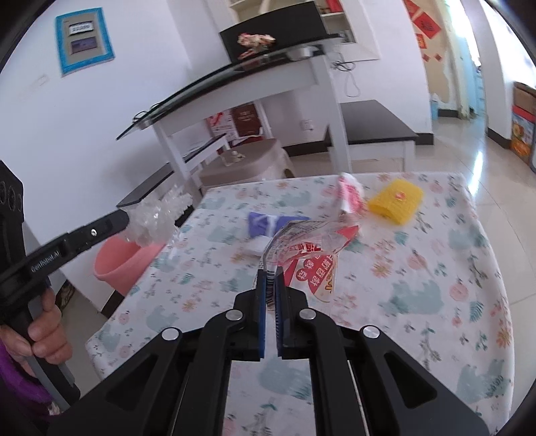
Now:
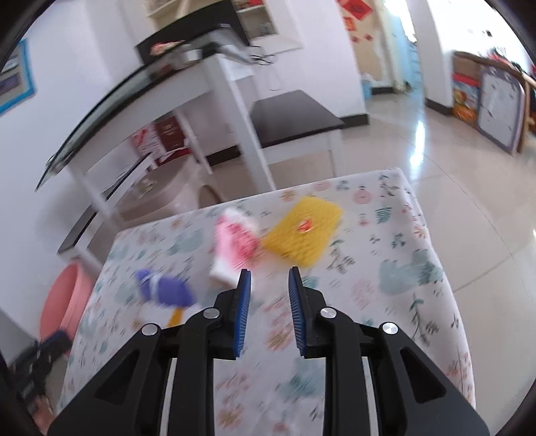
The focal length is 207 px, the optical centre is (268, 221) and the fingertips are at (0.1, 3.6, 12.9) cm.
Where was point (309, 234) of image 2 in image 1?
[403, 202]
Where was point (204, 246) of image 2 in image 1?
[312, 203]
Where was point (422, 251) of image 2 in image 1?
[476, 227]
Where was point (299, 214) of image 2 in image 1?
[395, 189]
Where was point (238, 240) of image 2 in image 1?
[352, 198]
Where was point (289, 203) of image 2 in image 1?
[385, 182]
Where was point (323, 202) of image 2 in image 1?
[411, 184]
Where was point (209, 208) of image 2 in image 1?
[315, 177]
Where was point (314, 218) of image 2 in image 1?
[406, 193]
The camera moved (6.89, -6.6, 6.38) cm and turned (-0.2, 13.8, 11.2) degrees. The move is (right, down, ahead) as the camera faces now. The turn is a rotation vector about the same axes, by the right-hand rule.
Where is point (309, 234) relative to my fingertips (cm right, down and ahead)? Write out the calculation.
Same point in image 1: (403, 202)
Lens distortion: too large to triangulate
Estimated depth ≈ 19.8 cm
Right of the camera = (x - centre x) * depth / focal length = (309 - 268) * 19.8 / 207 = 3.9 cm
Down from the camera = (y - centre y) * depth / focal length = (234 - 221) * 19.8 / 207 = 1.2 cm
From the fingertips = (right, down, depth) - fingertips = (3.9, 1.2, 19.8) - (0.1, 3.6, 12.9) = (3.8, -2.4, 6.9) cm
Between the fingers? no
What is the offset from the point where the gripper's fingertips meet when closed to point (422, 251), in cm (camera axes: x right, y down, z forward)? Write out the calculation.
Same point in image 1: (476, 227)
Lens distortion: too large to triangulate
Estimated depth ≈ 14.9 cm
Right of the camera ≈ 14.0 cm
Down from the camera ≈ 2.7 cm
From the fingertips = (right, down, depth) - fingertips = (14.0, 2.7, 14.9) - (0.1, 3.6, 12.9) = (13.9, -0.9, 2.0) cm
Between the fingers? no
